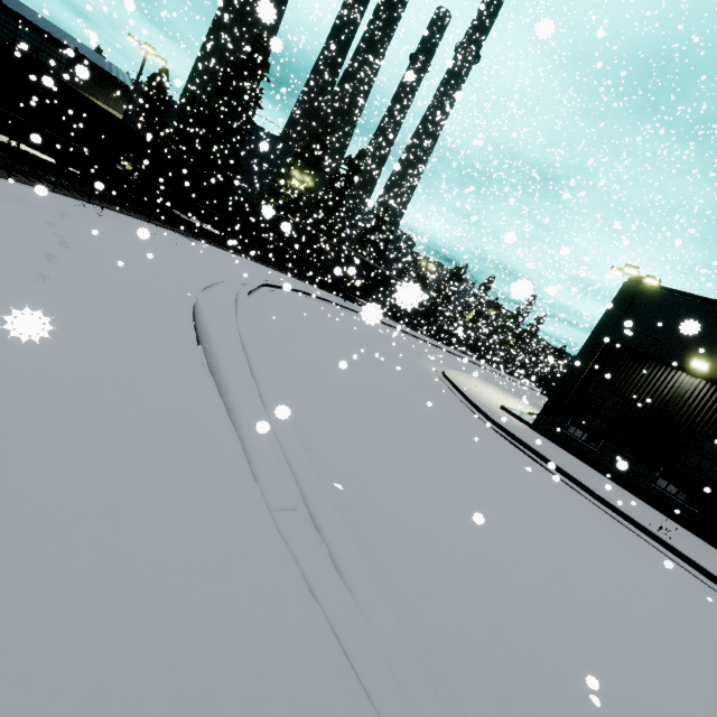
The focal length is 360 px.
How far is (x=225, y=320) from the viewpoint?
8852mm

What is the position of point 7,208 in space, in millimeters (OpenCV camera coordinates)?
(-8419, -3585, 8594)

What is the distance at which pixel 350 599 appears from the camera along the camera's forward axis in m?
2.90

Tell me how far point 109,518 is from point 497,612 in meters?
4.14

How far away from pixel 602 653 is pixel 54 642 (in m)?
5.62

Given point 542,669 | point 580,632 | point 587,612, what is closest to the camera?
point 542,669

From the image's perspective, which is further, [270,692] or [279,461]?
[279,461]

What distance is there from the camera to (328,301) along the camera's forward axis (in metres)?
29.5

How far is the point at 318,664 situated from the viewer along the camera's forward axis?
2.36 metres

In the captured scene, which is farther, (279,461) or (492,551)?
(492,551)

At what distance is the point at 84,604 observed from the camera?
80.3 inches

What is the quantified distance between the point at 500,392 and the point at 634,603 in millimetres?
21104

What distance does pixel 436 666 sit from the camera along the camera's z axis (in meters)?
3.01

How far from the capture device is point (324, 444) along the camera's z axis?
19.3 ft

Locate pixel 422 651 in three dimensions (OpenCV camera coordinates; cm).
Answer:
(55, 251, 307)

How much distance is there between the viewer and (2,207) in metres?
8.50

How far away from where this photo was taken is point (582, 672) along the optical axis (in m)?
3.88

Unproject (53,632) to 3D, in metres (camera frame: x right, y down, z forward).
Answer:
(-1.58, 1.42, 1.86)

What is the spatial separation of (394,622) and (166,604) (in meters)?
1.76

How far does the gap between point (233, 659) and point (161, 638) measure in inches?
17.2

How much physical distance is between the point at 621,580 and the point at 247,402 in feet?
24.6

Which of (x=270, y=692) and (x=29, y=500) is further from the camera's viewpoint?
(x=29, y=500)

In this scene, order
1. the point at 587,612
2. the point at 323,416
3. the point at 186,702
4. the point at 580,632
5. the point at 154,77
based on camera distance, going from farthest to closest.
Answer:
the point at 154,77
the point at 323,416
the point at 587,612
the point at 580,632
the point at 186,702
